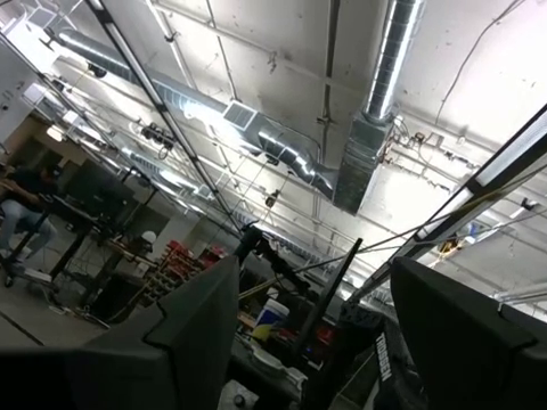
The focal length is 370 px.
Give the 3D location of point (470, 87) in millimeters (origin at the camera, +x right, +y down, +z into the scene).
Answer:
(1276, -766, 2352)

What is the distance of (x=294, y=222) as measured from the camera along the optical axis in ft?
18.113

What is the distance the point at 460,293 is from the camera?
78 millimetres

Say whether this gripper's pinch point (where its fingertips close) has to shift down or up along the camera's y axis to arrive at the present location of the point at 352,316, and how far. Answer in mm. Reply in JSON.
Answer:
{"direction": "down", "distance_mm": 213}

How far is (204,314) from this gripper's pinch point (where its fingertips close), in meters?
0.044

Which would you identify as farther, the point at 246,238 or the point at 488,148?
the point at 488,148

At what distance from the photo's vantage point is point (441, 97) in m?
2.529

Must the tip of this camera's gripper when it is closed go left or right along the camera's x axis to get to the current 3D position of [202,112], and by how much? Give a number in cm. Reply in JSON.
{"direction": "left", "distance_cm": 76.2}

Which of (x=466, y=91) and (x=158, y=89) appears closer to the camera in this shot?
(x=466, y=91)

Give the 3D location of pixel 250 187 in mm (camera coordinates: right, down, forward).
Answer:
(-333, -254, 5359)

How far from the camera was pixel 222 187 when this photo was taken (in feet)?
18.247

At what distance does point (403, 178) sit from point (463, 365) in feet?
11.877

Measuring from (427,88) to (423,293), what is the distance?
2.795 metres

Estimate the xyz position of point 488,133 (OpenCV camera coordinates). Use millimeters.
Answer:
(1530, -507, 2574)

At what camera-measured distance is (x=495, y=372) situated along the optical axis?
6.1 centimetres

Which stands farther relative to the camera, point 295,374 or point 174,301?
point 295,374

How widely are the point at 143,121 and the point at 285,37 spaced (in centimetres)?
317.4

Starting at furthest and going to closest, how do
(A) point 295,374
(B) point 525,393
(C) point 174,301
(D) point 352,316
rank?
(A) point 295,374
(D) point 352,316
(C) point 174,301
(B) point 525,393

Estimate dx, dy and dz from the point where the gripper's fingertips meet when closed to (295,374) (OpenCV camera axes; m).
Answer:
(0.061, 0.540, 1.100)

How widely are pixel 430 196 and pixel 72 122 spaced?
4842 mm

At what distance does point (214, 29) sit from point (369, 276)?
11.383ft

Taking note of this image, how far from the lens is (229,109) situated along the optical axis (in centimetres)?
383.5

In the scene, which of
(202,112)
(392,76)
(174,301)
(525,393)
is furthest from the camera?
(202,112)

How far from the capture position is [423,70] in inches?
95.75

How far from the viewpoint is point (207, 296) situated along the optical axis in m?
0.078

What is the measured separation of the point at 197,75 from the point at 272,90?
38.22 inches

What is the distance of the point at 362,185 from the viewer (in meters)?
3.473
